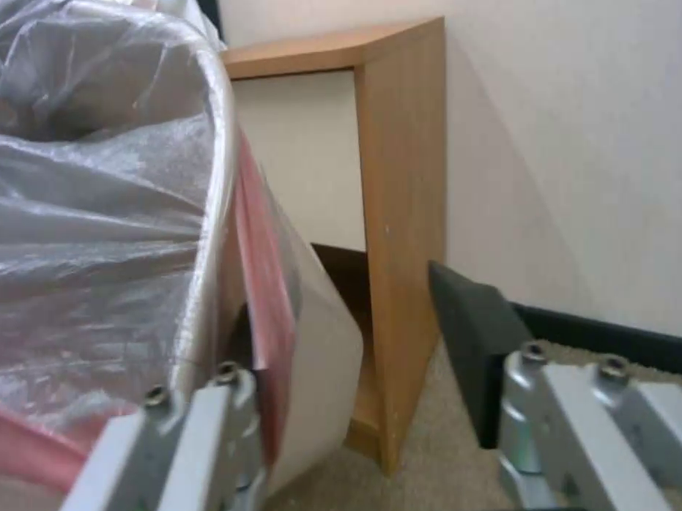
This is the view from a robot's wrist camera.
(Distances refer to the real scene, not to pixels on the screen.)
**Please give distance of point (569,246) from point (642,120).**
around 16.9 cm

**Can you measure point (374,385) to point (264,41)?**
around 55.8 cm

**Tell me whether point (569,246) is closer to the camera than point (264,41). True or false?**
true

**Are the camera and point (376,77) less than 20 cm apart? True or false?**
false

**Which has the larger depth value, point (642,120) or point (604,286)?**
point (604,286)

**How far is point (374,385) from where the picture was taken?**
around 53.9 cm

